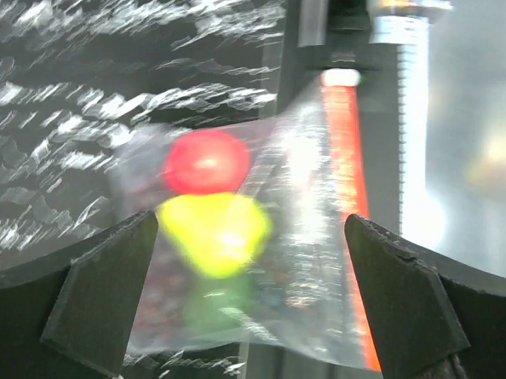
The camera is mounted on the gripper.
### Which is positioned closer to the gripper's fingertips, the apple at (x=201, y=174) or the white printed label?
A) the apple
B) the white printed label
A) the apple

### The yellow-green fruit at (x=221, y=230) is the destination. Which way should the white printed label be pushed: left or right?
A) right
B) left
B) left

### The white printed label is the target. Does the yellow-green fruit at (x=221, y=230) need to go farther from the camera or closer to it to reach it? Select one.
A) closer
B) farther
B) farther

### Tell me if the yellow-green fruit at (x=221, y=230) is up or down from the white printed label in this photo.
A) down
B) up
A) down

